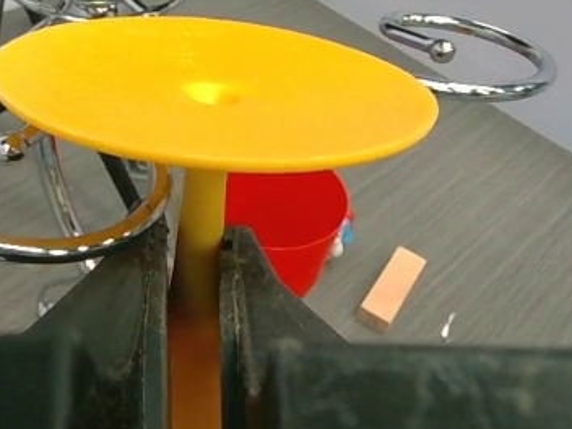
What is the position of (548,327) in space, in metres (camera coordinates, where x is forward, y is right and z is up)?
(0.564, 0.198, -0.085)

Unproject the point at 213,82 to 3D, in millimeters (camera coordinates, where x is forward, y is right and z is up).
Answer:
(120, -13, 23)

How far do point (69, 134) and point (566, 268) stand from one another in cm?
58.5

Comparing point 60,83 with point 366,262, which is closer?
point 60,83

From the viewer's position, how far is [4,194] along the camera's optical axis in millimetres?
550

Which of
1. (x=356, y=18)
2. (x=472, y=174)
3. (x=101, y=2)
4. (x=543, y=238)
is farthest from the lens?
(x=356, y=18)

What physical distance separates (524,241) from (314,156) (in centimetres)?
56.7

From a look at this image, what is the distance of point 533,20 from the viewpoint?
0.73m

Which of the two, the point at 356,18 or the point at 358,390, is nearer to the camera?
the point at 358,390

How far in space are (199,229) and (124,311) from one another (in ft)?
0.07

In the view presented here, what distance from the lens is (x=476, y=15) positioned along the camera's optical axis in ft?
2.53

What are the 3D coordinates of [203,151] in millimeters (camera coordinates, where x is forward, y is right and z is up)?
(92, -11, 8)

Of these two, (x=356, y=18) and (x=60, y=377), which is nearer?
(x=60, y=377)

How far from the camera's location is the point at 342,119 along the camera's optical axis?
0.365ft

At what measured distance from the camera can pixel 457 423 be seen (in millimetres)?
34

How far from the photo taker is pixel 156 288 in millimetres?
104

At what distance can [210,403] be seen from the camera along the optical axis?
0.11m

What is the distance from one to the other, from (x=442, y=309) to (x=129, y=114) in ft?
1.58

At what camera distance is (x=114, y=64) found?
0.12 meters

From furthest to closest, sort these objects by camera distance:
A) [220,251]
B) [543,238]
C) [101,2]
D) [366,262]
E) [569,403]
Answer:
[543,238], [366,262], [101,2], [220,251], [569,403]

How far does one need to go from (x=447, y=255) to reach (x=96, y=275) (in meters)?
0.52

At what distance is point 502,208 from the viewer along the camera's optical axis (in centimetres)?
65.0

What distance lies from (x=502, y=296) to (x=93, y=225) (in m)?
0.33
